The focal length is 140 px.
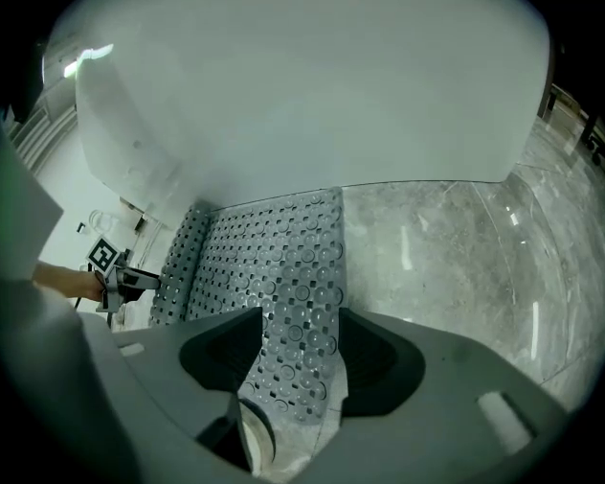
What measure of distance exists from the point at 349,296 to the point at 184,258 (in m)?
0.385

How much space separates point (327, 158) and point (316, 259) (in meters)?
0.157

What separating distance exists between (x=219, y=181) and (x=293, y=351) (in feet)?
1.193

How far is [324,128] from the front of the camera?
0.164 m

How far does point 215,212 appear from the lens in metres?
0.408

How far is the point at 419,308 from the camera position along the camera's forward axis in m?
0.134

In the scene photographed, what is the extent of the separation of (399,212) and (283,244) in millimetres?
191

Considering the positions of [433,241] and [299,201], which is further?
[299,201]

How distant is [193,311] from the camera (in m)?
0.272

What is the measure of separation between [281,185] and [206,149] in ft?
0.549

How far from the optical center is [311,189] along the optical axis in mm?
271

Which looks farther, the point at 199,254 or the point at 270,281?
the point at 199,254

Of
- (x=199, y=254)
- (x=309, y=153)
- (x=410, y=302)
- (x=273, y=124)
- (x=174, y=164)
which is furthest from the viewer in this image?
(x=199, y=254)

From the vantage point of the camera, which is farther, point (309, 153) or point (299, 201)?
point (299, 201)

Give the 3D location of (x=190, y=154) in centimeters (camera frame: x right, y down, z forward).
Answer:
(-23.7, -18.3, 23.0)

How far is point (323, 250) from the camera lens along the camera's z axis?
0.210m

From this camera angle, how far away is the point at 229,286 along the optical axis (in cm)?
25.8

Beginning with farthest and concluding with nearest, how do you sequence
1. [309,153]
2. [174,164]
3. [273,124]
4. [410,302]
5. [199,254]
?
[199,254], [174,164], [309,153], [273,124], [410,302]

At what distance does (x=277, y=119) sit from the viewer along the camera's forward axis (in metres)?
0.161

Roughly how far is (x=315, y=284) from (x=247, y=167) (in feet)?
0.796

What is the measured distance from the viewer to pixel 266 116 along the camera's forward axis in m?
0.159

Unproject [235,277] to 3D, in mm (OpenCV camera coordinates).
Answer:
(-130, 69, 261)

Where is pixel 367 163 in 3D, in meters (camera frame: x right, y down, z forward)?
(0.100, -0.121, 0.197)
